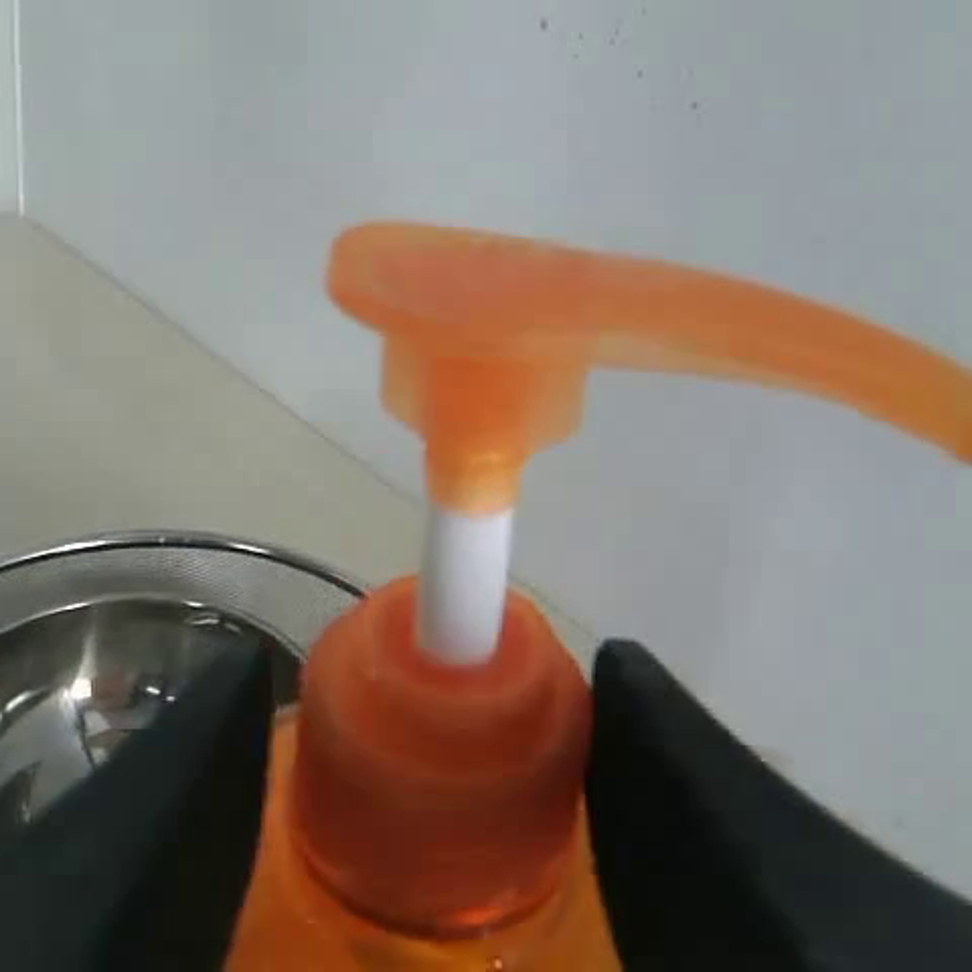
Measured from the camera, the orange collar at (x=438, y=770) is 10.0 centimetres away.
